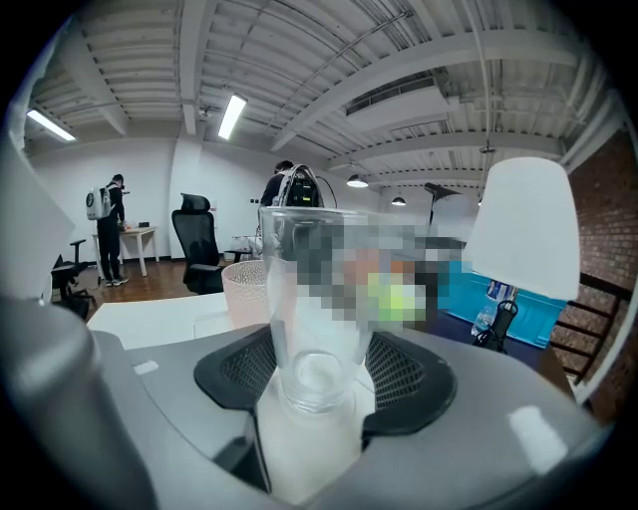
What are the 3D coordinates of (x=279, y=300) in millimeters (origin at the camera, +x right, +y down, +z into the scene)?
(-23, 28, 81)

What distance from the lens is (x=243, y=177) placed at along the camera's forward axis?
3.215m

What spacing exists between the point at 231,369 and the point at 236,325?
0.094m

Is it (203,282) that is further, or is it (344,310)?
(203,282)

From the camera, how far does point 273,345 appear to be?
0.095 m

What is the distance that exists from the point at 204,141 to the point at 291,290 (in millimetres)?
4261

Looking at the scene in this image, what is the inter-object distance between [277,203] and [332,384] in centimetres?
100.3

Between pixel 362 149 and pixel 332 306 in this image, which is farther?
pixel 362 149

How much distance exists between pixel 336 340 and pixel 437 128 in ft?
12.444

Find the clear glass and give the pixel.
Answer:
[313,309]

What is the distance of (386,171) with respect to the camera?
4646 mm

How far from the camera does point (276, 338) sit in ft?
0.295

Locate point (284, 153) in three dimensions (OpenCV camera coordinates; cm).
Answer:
(-97.6, -263.4, 362.9)

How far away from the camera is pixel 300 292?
78 mm

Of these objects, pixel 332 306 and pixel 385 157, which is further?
pixel 385 157

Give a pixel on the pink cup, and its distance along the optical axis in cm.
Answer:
(244, 289), 12.4 cm

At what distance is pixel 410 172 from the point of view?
13.663 feet

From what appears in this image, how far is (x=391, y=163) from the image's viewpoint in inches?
156.56

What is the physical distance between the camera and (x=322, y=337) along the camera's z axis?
8.4 centimetres
